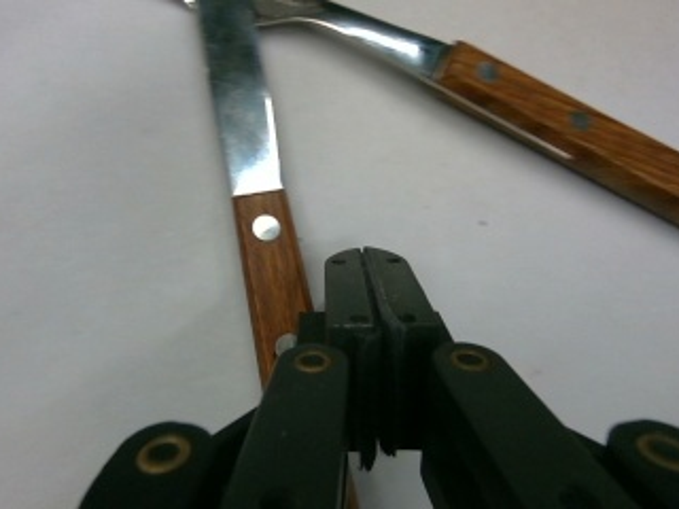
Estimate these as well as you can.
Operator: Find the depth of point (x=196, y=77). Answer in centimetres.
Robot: 12.3 cm
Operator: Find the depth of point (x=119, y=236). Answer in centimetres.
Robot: 11.0 cm
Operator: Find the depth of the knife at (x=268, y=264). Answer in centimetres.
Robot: 10.9 cm
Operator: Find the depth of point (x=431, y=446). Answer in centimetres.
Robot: 7.0 cm
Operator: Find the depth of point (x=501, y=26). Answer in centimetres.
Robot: 14.0 cm
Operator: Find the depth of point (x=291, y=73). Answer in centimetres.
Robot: 12.7 cm
